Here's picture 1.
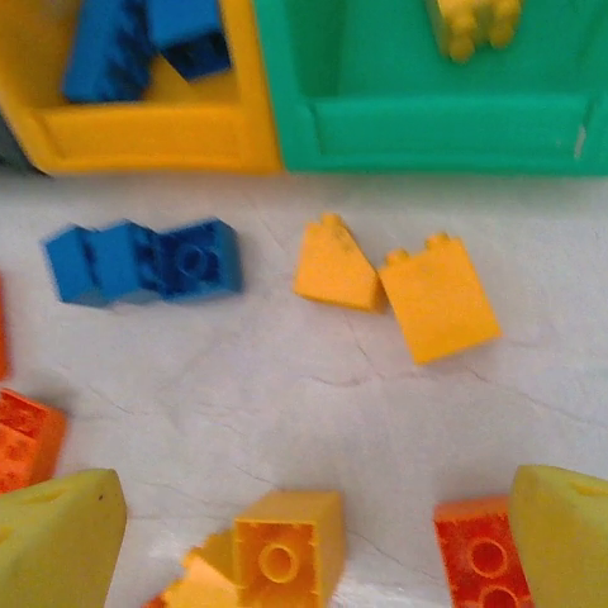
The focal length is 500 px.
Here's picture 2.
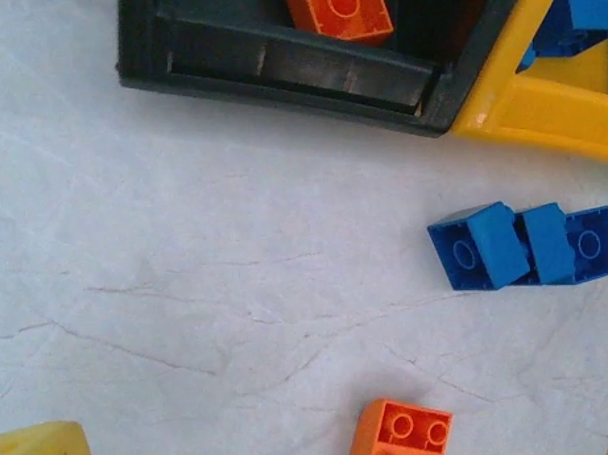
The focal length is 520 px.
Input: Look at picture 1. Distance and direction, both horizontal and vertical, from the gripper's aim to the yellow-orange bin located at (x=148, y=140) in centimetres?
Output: Correction is 6.8 centimeters left and 4.3 centimeters up.
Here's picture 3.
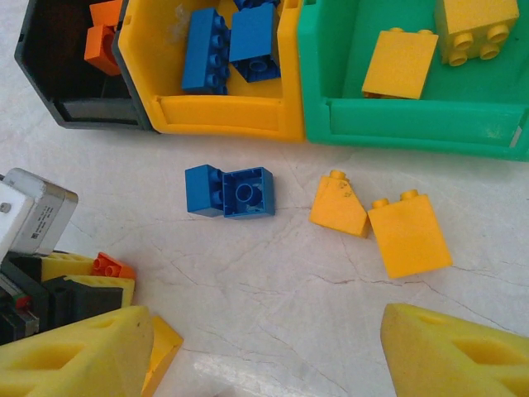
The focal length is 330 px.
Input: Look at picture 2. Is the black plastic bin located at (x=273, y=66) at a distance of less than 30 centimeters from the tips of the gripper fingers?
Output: yes
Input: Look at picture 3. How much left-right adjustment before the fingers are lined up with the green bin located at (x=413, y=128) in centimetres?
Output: 7.9 centimeters right to line up with the green bin located at (x=413, y=128).
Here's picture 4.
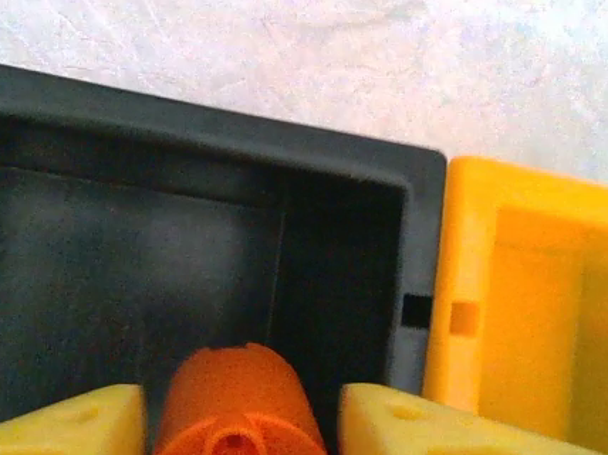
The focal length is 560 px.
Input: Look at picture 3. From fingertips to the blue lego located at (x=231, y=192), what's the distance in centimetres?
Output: Around 14.6 centimeters to the blue lego located at (x=231, y=192).
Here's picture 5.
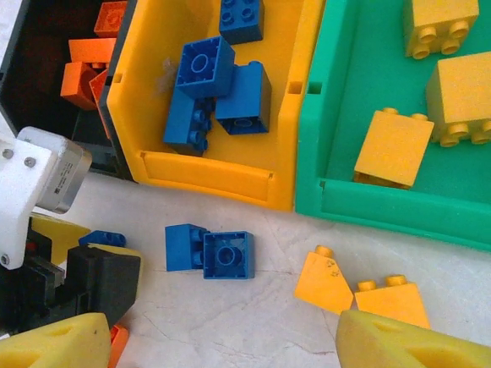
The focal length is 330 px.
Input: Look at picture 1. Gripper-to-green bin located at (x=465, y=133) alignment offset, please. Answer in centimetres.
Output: About 5.3 centimeters right and 5.0 centimeters up.
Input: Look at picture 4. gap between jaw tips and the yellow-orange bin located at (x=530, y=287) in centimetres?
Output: Close to 15.8 centimeters.
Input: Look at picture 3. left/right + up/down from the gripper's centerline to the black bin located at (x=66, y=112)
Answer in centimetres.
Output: Move the gripper 17.7 centimeters left and 1.5 centimeters up.
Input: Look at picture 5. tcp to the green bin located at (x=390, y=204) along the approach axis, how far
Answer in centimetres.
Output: Roughly 8.9 centimeters.
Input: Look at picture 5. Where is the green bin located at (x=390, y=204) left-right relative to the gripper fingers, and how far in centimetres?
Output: My estimate is 9.0 centimeters right.
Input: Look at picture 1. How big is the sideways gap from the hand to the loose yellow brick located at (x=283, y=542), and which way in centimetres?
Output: 1.0 centimeters left, approximately.
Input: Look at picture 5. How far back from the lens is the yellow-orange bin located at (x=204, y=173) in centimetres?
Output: Estimated at 21.7 centimeters.
